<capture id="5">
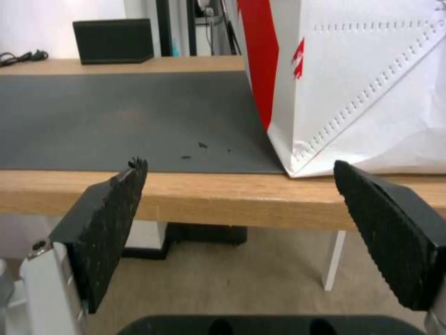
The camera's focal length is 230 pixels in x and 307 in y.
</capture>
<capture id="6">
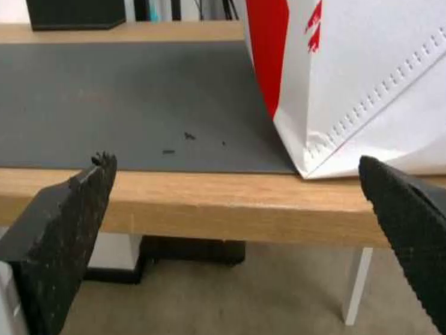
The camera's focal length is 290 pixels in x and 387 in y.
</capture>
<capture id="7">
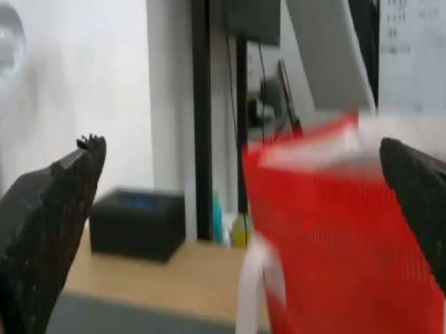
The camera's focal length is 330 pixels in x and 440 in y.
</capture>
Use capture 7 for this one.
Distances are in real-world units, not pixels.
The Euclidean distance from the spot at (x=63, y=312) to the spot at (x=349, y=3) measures 58.8 inches.
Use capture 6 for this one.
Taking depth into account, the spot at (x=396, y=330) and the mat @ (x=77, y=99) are 45.6 inches apart.
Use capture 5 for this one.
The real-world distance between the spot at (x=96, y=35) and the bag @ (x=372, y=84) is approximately 30.3 inches.
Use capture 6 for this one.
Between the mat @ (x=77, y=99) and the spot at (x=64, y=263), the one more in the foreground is the spot at (x=64, y=263).
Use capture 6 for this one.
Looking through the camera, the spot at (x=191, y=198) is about 7.9 inches away.
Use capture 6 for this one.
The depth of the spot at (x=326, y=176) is 8.0 inches.
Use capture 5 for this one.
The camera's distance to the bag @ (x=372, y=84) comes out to 6.9 inches.
